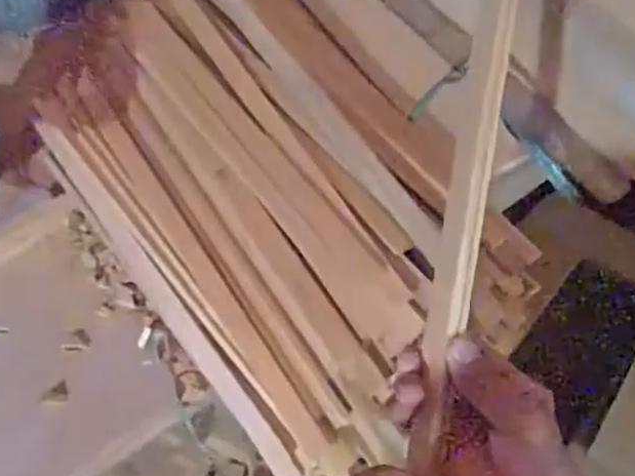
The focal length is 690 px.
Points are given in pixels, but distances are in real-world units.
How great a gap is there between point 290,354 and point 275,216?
13.5cm

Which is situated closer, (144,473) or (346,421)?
(346,421)

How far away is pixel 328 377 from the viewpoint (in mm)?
634

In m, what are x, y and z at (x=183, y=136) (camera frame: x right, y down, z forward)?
(-0.143, -0.106, 0.741)

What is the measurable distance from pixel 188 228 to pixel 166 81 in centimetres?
17.2

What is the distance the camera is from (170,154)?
2.443 feet

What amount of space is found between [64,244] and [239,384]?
0.961ft

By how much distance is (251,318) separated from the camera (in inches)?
26.82

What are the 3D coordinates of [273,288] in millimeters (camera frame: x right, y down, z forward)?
(-43, 51, 674)

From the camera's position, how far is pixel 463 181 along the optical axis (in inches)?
17.07

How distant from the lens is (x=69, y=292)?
0.81m

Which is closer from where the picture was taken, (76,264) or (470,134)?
(470,134)

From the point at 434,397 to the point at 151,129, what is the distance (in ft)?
1.53

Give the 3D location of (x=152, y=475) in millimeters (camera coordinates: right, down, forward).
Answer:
(-320, 462, 1322)

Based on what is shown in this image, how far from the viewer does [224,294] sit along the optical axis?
69.6 cm

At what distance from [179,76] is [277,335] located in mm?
306

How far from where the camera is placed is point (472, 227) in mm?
431

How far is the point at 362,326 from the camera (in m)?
0.61

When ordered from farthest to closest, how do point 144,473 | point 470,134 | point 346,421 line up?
point 144,473
point 346,421
point 470,134

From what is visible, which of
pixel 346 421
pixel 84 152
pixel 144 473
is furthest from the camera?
pixel 144 473

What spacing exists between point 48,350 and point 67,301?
0.06 metres

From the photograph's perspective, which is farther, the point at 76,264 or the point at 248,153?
the point at 76,264

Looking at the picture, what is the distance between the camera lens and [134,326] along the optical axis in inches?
29.69
